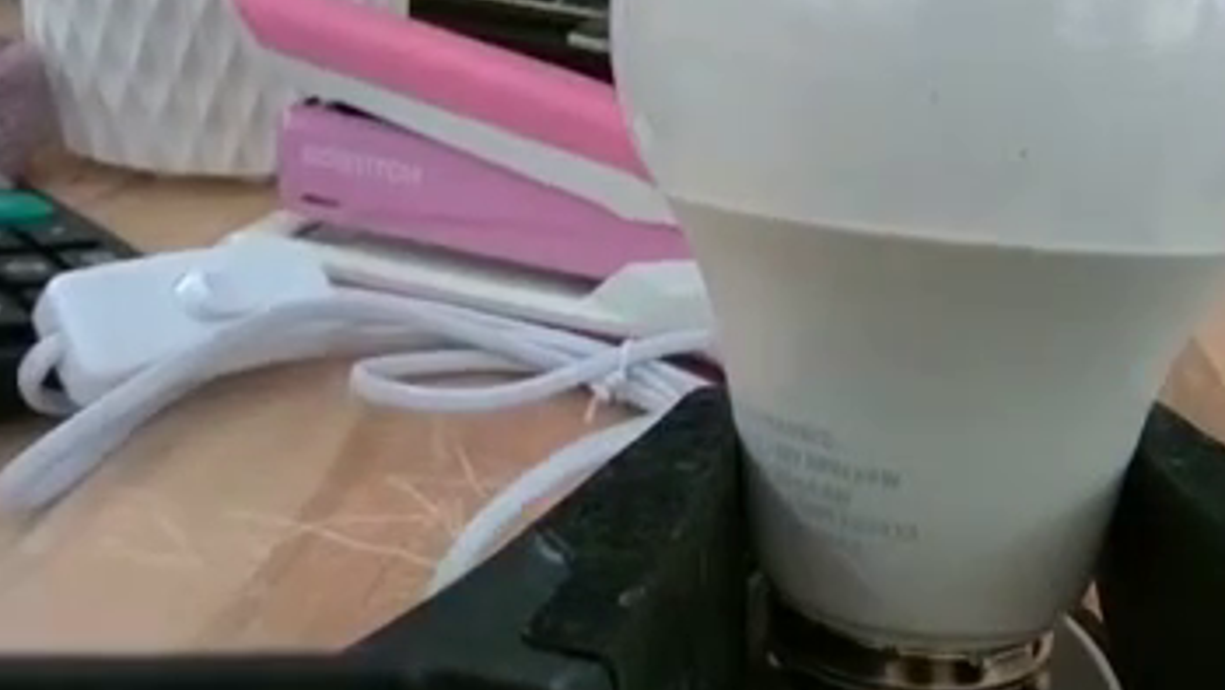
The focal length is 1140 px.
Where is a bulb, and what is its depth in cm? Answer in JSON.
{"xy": [985, 92], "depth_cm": 6.6}
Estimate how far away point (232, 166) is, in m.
0.347
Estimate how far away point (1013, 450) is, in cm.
8.0
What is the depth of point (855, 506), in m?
0.084
